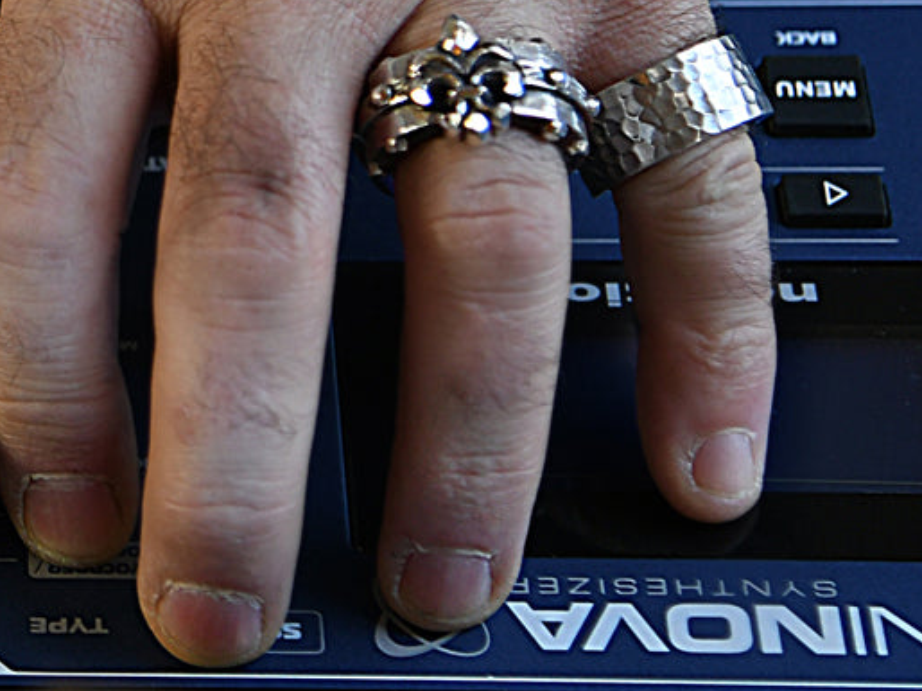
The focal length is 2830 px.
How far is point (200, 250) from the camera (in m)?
0.347
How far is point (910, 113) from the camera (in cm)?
40.1
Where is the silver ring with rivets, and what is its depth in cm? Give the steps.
Location: (472, 97)
Opposite edges: (361, 104), (585, 90)
Apparent span = √((585 - 361)² + (104 - 90)²) = 224 px
Actual span ≈ 2.8 cm
Depth = focal length · actual span / apparent span = 2830 · 2.8 / 224 = 35.4 cm
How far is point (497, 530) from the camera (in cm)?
35.4
